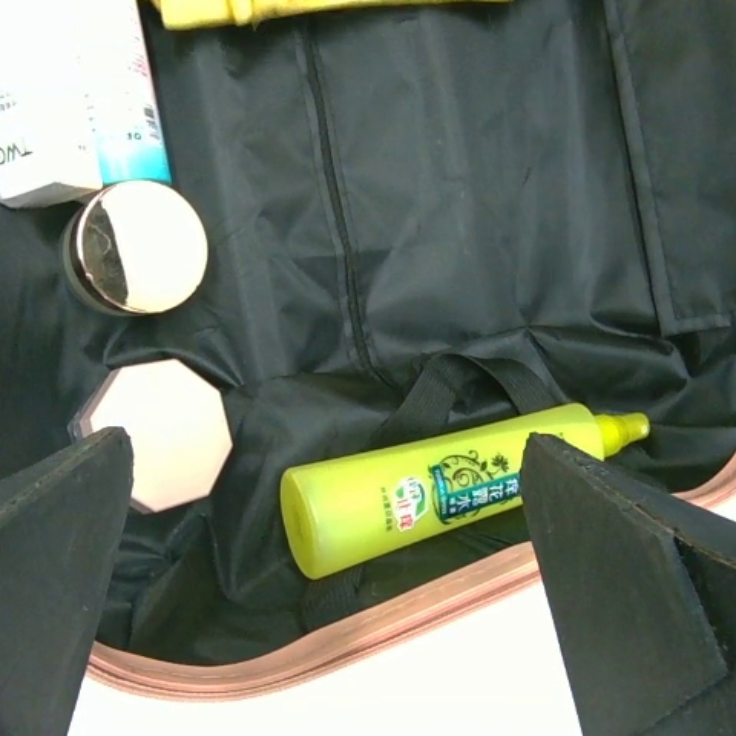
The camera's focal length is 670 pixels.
Prompt: If the image were spun a whole turn in its own plane, would the green bottle at 443,499 lie to the left or right of the round jar at 138,250?
(1) right
(2) left
Response: (1) right

Prompt: Which direction, left or right as seen in the image, should the round jar at 138,250 be nudged to get it farther from the green bottle at 443,499?
(1) right
(2) left
Response: (2) left

Prompt: Imagine arms parked at each side of the frame. Which arm, right or left, would need to stretch more to reach the white box at 62,92?
(1) right
(2) left
Response: (1) right

Prompt: If pixel rows were numbered from the bottom of the photo upward, which of the round jar at 138,250 or the octagonal jar at 170,430 would sit on a lower-numbered row?
(1) the round jar
(2) the octagonal jar
Response: (2) the octagonal jar

